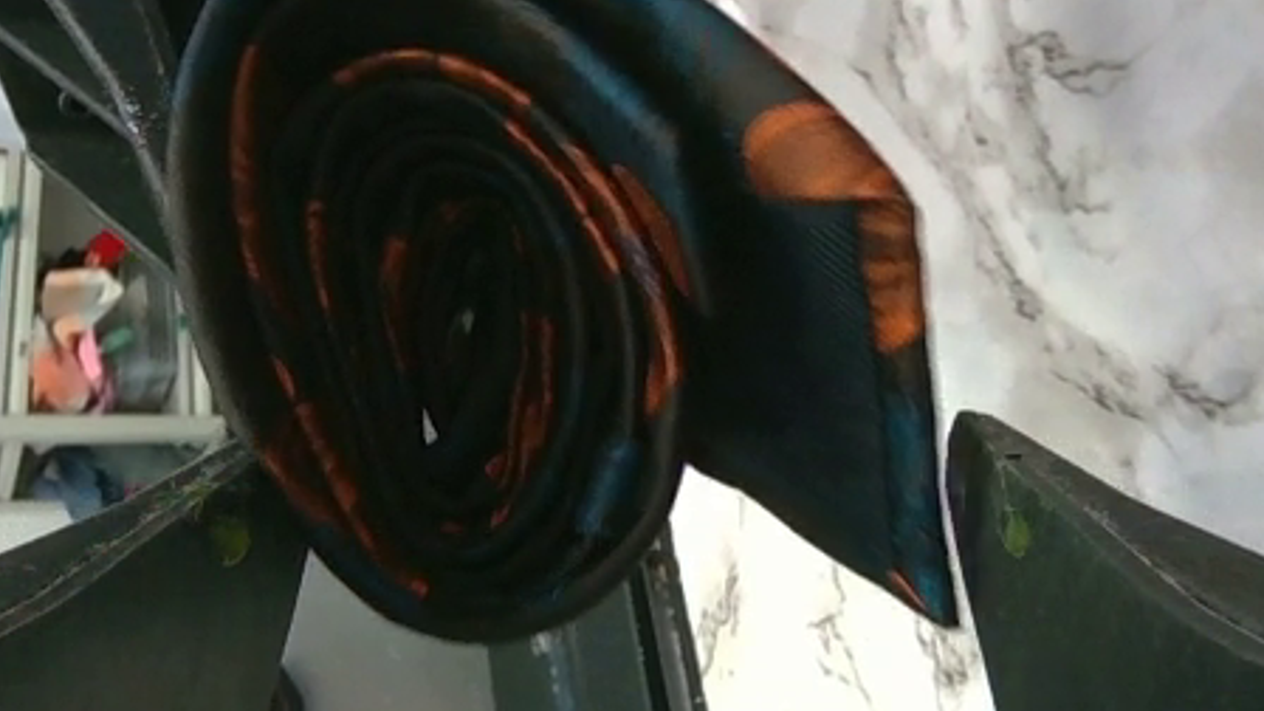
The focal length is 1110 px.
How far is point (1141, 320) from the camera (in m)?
0.243
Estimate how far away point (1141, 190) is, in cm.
24.4
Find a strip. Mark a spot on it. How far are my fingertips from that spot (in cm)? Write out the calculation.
Where the fingertips would meet: pixel (627, 437), depth ≈ 14.9 cm
Strip: pixel (531, 244), depth ≈ 14.6 cm
Forward = object depth − fingertip depth = 14.6 − 14.9 = -0.3 cm
Right of the fingertips ≈ -1.3 cm
Down from the fingertips ≈ -2.6 cm
Distance = √(forward² + right² + down²) = √((-0.3)² + (-1.3)² + (-2.6)²) = 2.9 cm
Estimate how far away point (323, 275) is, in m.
0.138
